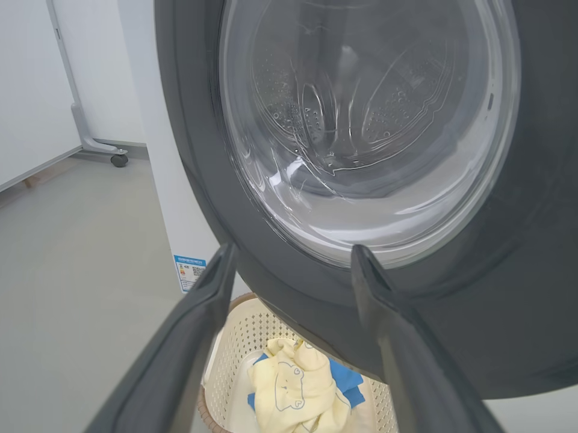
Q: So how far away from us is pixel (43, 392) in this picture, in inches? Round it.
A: 19 in.
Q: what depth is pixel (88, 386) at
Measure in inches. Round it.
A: It's roughly 20 in from the lens.
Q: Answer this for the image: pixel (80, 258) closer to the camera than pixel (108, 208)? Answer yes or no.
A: yes
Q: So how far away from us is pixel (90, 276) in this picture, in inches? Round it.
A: Close to 28 in.
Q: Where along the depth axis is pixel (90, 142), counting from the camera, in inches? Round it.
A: Roughly 46 in from the viewpoint.
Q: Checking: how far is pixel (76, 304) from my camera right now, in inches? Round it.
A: Pixel (76, 304) sits about 25 in away.
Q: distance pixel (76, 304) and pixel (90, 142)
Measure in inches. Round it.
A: They're about 31 in apart.
